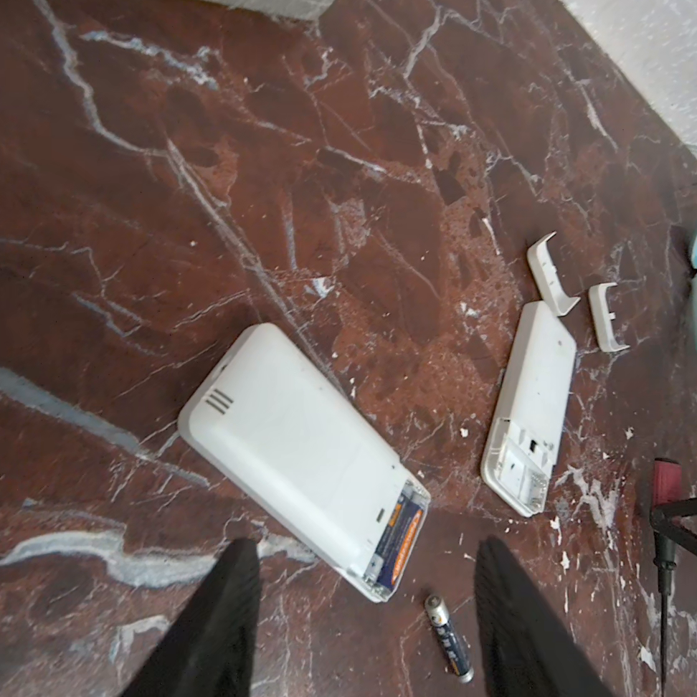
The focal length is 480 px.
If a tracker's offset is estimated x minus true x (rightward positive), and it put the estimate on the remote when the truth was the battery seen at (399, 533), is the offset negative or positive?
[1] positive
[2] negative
[2] negative
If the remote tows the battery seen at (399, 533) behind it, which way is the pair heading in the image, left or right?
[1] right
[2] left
[2] left
